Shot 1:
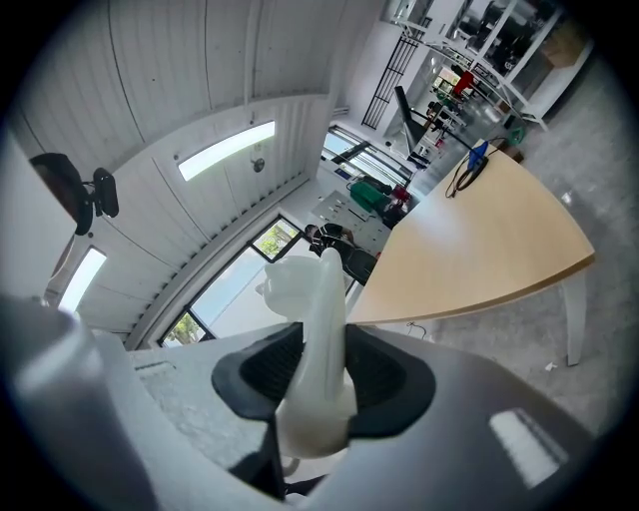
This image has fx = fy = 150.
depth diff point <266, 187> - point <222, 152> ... 1.47 metres
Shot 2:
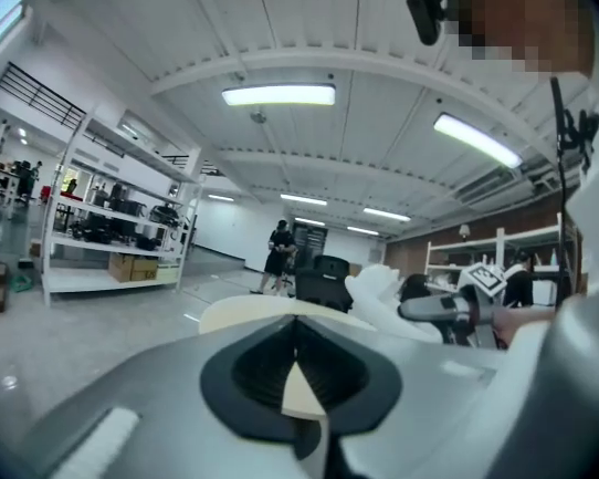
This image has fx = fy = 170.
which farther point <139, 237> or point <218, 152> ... point <218, 152>
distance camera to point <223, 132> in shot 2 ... 2.29 metres
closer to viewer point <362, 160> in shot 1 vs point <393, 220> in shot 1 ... point <393, 220> in shot 1
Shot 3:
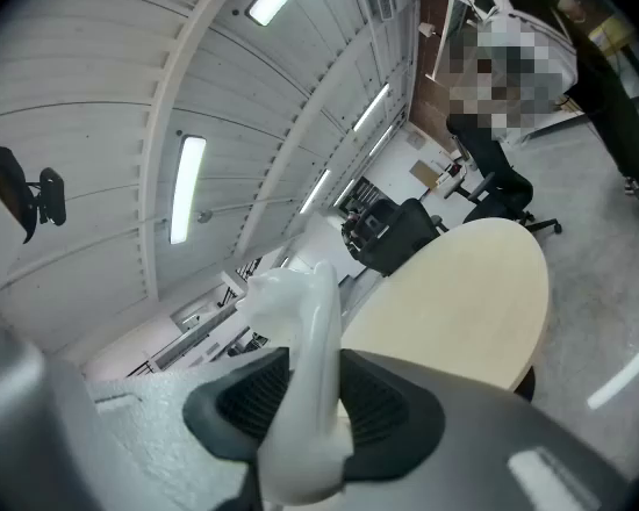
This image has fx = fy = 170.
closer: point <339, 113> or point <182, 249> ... point <182, 249>
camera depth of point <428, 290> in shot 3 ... 0.59 metres
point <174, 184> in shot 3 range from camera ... 1.11 metres
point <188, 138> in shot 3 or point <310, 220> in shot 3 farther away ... point <310, 220> in shot 3
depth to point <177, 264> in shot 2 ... 2.15 metres
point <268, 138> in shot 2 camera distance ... 2.38 metres
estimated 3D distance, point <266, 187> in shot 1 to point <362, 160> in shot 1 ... 3.66 metres
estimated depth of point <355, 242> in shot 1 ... 2.30 metres
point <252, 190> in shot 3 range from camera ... 2.59 metres
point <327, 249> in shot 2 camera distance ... 5.30 metres
